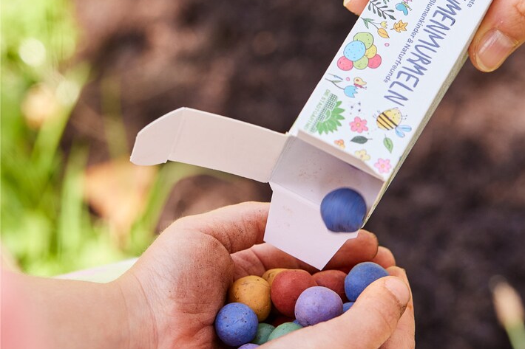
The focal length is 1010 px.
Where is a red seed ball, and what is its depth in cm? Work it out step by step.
Position in the image: (290, 289)
Endpoints: (276, 308), (303, 270)
Span in the image = √((303 - 276)² + (308 - 270)²) = 47 px
Physical span ≈ 1.7 cm
Distance from the camera = focal length × physical span / span in the image = 1010 × 1.7 / 47 = 36.5 cm
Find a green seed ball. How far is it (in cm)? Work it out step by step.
Position in the image: (283, 330)
Endpoints: (267, 339), (297, 324)
Span in the image = √((297 - 267)² + (339 - 324)²) = 34 px
Physical span ≈ 1.2 cm
Distance from the camera = focal length × physical span / span in the image = 1010 × 1.2 / 34 = 35.6 cm
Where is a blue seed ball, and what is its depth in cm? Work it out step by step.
Position in the image: (317, 305)
Endpoints: (296, 312), (341, 299)
Span in the image = √((341 - 296)² + (312 - 299)²) = 47 px
Physical span ≈ 1.7 cm
Distance from the camera = focal length × physical span / span in the image = 1010 × 1.7 / 47 = 36.5 cm
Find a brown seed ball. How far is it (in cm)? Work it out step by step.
Position in the image: (252, 294)
Endpoints: (234, 281), (271, 309)
Span in the image = √((271 - 234)² + (309 - 281)²) = 46 px
Physical span ≈ 1.7 cm
Distance from the camera = focal length × physical span / span in the image = 1010 × 1.7 / 46 = 37.3 cm
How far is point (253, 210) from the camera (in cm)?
38.2
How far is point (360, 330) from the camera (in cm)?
33.2
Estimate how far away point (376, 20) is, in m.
0.343
